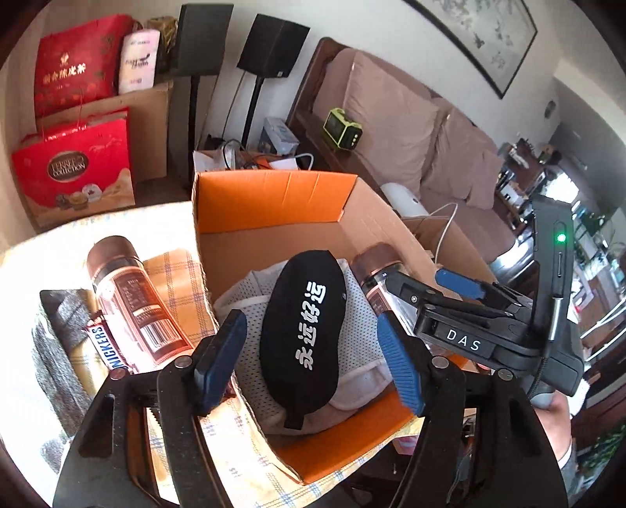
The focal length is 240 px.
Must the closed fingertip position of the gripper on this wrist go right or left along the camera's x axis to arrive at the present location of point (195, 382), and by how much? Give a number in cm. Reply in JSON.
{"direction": "left", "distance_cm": 3.7}

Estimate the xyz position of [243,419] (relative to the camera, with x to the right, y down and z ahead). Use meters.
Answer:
(-0.063, 0.158, 0.182)

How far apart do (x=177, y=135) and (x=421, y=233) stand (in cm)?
85.7

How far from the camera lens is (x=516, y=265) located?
1.976 m

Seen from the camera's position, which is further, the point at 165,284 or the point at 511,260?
the point at 511,260

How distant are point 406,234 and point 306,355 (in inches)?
8.25

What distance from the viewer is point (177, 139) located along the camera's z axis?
725 millimetres

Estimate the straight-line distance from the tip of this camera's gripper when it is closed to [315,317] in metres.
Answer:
0.114

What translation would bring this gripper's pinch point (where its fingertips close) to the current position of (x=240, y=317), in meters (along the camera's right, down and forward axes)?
(-0.031, -0.006, -0.028)

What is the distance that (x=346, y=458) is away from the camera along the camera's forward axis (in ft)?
0.376

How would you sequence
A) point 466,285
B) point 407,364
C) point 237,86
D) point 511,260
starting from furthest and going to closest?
point 511,260, point 237,86, point 466,285, point 407,364

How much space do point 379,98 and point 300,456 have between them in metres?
0.999

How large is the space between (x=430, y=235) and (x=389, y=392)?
372 millimetres

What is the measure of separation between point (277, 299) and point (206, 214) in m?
0.143

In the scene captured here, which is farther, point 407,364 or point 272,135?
point 272,135

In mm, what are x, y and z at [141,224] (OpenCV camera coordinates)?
(-231, -37, 268)

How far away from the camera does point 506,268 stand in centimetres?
195.1

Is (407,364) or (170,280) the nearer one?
(407,364)

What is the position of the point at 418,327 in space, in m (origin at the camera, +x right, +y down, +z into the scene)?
(0.064, 0.045, 0.129)

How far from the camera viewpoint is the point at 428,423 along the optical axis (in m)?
0.048

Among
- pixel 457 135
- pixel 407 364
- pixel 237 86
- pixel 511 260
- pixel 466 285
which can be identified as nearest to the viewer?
pixel 407 364

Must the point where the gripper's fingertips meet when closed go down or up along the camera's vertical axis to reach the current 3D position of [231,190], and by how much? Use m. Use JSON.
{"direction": "up", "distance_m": 0.108}

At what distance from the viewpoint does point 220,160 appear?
1.958 feet

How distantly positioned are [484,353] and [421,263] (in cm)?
21.0

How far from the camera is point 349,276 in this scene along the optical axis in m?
0.306

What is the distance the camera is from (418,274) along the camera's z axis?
0.303m

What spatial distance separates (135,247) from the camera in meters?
0.249
